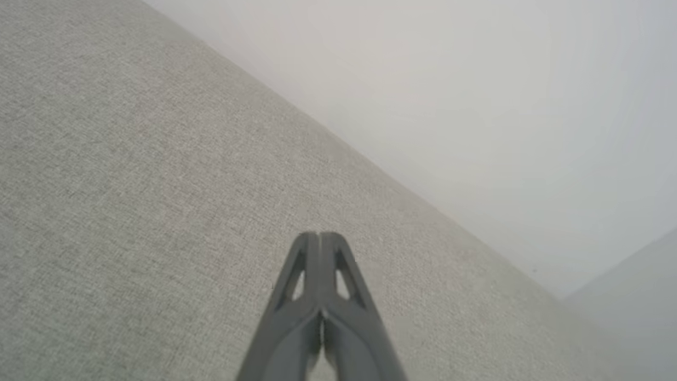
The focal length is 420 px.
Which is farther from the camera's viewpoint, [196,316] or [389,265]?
[389,265]

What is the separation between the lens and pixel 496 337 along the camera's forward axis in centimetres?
35.8

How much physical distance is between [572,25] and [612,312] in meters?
0.609

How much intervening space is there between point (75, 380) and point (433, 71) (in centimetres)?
55.3

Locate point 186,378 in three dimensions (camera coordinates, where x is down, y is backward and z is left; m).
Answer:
(0.082, -0.185, 0.066)

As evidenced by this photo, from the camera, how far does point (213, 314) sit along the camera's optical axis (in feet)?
0.695

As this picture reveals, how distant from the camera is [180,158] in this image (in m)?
0.275

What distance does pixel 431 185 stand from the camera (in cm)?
70.1

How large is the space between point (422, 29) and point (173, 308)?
0.496 metres

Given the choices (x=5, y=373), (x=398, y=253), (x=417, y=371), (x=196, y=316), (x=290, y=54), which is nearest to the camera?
(x=5, y=373)

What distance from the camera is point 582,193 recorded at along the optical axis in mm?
705

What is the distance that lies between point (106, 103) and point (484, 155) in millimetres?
554

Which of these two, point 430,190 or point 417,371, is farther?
point 430,190

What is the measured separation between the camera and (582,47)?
1.861 feet

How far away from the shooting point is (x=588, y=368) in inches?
17.35

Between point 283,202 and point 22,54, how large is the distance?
0.196 metres

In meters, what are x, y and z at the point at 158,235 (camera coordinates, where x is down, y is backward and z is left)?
(0.024, -0.224, 0.096)

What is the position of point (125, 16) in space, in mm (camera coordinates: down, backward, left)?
(-163, -378, 199)

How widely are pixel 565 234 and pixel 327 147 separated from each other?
0.538 meters

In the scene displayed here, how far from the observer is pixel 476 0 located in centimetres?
53.7

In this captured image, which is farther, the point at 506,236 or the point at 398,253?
the point at 506,236

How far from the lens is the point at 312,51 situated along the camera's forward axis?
0.584 metres

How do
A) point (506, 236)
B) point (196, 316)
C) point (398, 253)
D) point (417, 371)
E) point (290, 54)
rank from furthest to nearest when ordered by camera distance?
1. point (506, 236)
2. point (290, 54)
3. point (398, 253)
4. point (417, 371)
5. point (196, 316)
